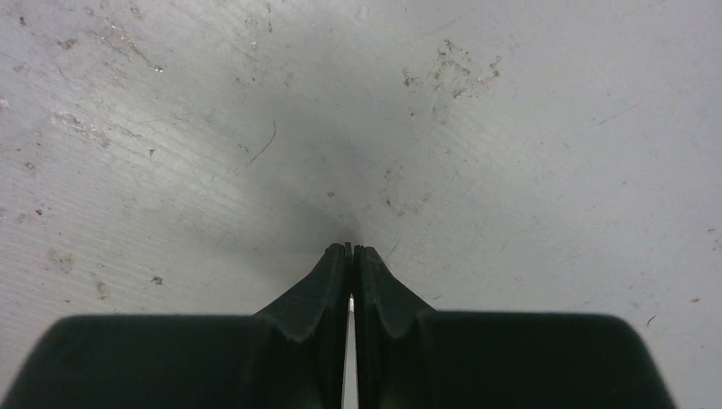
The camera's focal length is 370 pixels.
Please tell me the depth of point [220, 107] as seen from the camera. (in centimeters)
12.6 centimetres
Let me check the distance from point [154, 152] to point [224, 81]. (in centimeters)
3.5 centimetres
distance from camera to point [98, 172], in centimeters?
12.6 centimetres
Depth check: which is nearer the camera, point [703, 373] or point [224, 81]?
point [224, 81]
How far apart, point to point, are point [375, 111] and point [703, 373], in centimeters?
28.7 centimetres
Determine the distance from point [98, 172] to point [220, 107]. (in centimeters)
4.8 centimetres
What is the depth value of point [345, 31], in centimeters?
12.4 centimetres
